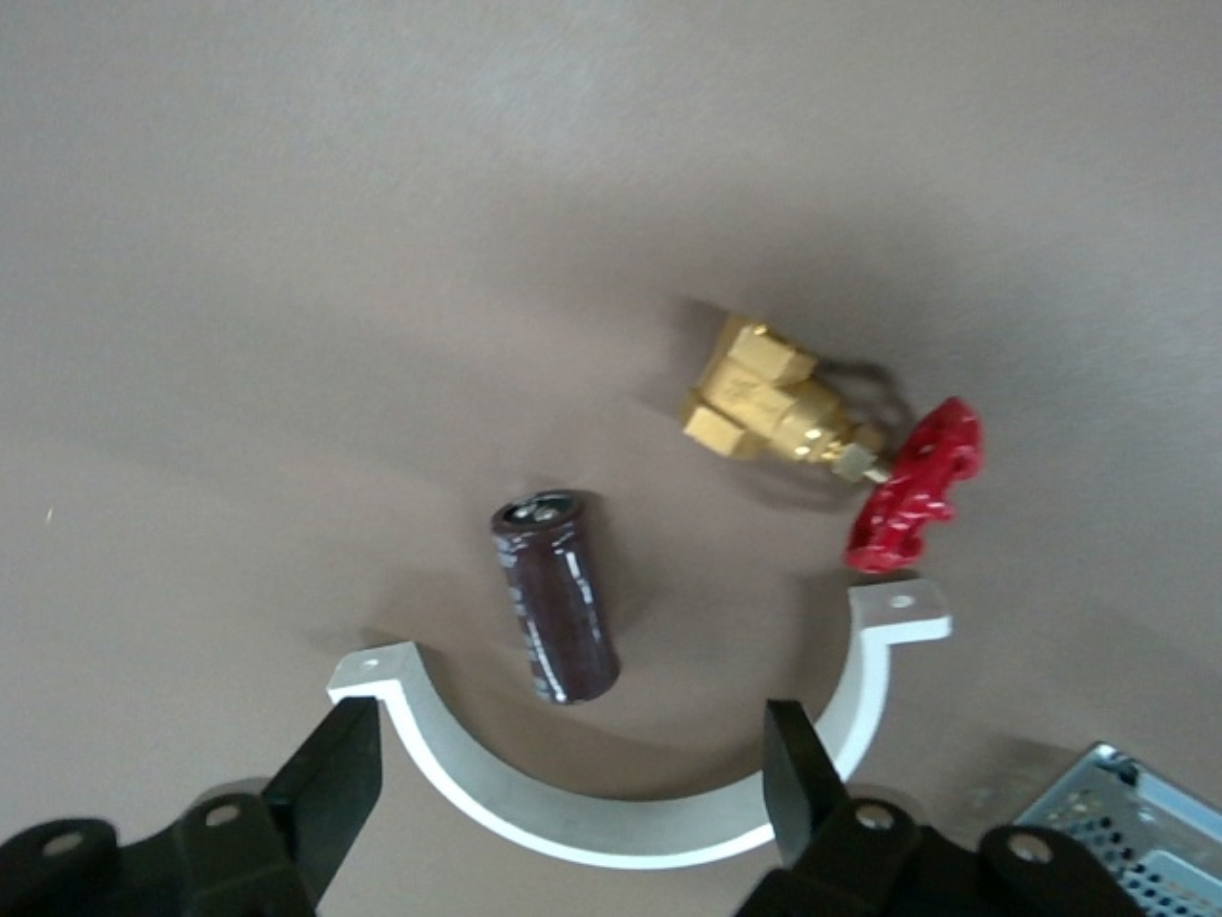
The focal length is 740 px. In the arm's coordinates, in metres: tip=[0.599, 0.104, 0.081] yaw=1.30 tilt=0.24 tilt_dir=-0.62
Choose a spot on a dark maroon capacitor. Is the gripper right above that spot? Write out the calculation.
Dark maroon capacitor: pixel (556, 598)
Where the gripper would land: (602, 597)
Offset right in the image ≈ -0.013 m
Offset up in the image ≈ 0.005 m
Image right, in the arm's axes = (cos(yaw), sin(yaw)) = (cos(1.30), sin(1.30)) = (0.267, 0.964)
Image up, in the arm's axes = (-sin(yaw), cos(yaw)) = (-0.964, 0.267)
Move = offset right × image right + offset up × image up = -0.013 × (0.267, 0.964) + 0.005 × (-0.964, 0.267) = (-0.008, -0.011) m
Target = tip + move = (0.599, 0.104) + (-0.008, -0.011) = (0.591, 0.093) m
Distance to move = √((-0.008)² + (-0.011)²) = 0.014 m
Lined up (within 0.02 m)? 0.014 < 0.02, so yes
